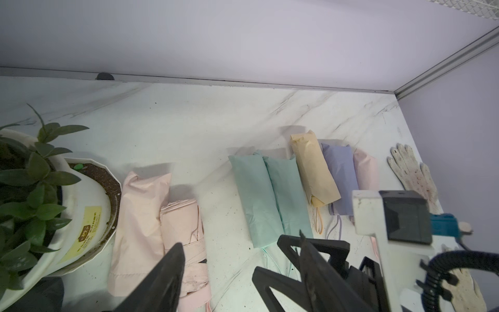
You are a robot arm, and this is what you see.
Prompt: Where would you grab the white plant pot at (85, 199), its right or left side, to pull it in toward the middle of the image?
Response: right

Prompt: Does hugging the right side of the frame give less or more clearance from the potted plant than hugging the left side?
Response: more

